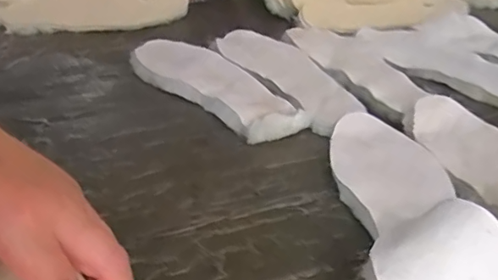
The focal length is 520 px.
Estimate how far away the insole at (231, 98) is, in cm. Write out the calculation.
Endpoints: (142, 44), (293, 134)
Physical size ≈ 20.8 cm
Apparent size = √((293 − 142)² + (134 − 44)²) = 176 px
Depth = focal length × physical size / apparent size = 520 × 20.8 / 176 = 61.5 cm
